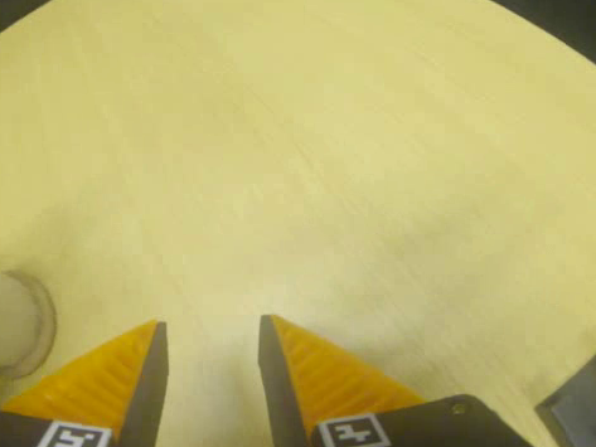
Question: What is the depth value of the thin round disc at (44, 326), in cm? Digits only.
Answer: 22.8

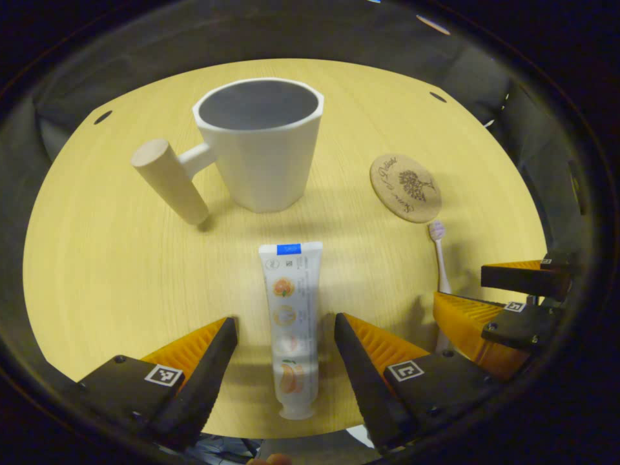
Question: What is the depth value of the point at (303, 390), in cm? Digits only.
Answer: 11.4

